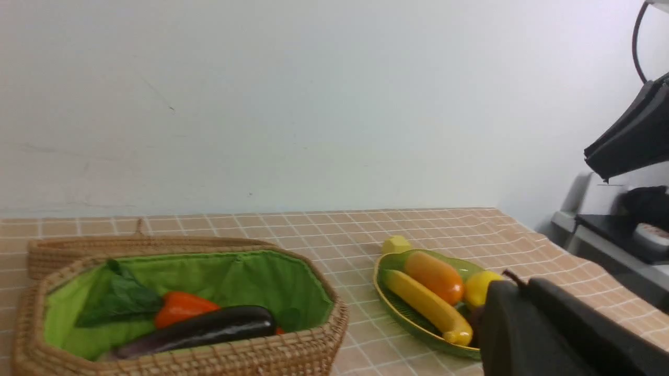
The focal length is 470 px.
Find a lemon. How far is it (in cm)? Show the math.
Pixel: (477, 283)
Edges: (466, 304), (491, 271)
Apparent size = √((491 − 466)² + (304 − 271)²) = 41 px
True size ≈ 6.5 cm
Depth = focal length × true size / apparent size = 470 × 6.5 / 41 = 74.5 cm
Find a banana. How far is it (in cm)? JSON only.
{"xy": [430, 306], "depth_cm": 65.0}
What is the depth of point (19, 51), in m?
0.583
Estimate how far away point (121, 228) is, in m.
0.716
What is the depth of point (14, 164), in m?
0.644
